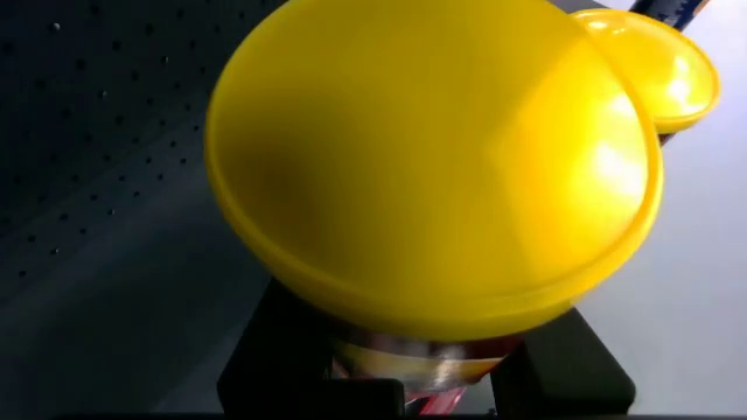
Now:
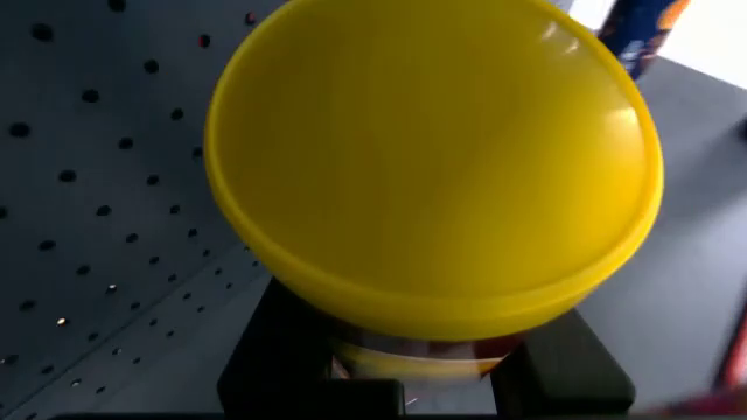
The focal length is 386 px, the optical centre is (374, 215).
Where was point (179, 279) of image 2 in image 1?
[165, 133]
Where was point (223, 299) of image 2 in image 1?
[200, 159]
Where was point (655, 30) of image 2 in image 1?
out of view
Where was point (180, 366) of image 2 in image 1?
[169, 206]
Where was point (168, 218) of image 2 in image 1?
[157, 76]
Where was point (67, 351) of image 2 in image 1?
[85, 175]
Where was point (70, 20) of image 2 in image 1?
out of view
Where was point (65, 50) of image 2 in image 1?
out of view
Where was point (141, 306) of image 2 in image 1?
[138, 150]
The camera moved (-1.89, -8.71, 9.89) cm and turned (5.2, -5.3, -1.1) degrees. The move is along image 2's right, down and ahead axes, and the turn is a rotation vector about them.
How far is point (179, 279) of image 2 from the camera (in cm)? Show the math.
In image 1: (165, 133)
Lens distortion: small
With the camera's turn undone = (165, 133) rotated by (-5.2, 5.3, 1.1) degrees = (213, 168)
Disparity in y = 168 - 279 = -111 px
Pixels from centre = 168 - 215 = -47 px
Depth = (focal length * move down - pixels from centre * move ahead) / disparity = (386 * (-8.71) - (-47) * 9.89) / (-111) = (-3362.06 - (-464.83)) / (-111) = -2897.23 / (-111) = 26.1 cm
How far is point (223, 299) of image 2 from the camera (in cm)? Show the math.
In image 1: (200, 159)
Lens distortion: small
With the camera's turn undone = (200, 159) rotated by (-5.2, 5.3, 1.1) degrees = (243, 193)
Disparity in y = 193 - 299 = -106 px
Pixels from centre = 193 - 215 = -22 px
Depth = (focal length * move down - pixels from centre * move ahead) / disparity = (386 * (-8.71) - (-22) * 9.89) / (-106) = (-3362.06 - (-217.58)) / (-106) = -3144.48 / (-106) = 29.7 cm
